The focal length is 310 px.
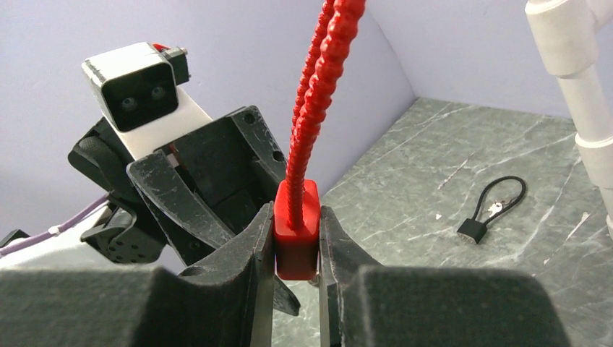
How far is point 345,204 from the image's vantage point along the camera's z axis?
767 millimetres

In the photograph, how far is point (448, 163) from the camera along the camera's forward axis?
0.645 m

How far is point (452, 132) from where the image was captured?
696 millimetres

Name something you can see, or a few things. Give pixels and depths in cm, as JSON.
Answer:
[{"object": "red padlock", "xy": [297, 231], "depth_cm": 10.6}]

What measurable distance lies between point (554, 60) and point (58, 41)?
77.2 centimetres

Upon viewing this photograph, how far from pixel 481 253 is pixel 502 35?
0.365 metres

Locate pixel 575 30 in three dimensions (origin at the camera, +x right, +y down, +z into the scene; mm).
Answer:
(191, -103, 225)

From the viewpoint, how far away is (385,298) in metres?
0.031

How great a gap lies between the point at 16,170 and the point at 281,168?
71.4 cm

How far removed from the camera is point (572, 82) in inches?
10.03

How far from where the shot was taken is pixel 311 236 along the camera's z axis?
0.102 metres

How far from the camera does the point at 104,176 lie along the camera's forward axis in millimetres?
265

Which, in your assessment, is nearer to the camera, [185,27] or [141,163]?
[141,163]

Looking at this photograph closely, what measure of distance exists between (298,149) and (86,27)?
28.25 inches

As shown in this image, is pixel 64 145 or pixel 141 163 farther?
pixel 64 145

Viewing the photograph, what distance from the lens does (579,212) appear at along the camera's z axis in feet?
1.409

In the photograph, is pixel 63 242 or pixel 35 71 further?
pixel 35 71

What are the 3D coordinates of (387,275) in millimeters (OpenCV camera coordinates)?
(8, 11, 33)
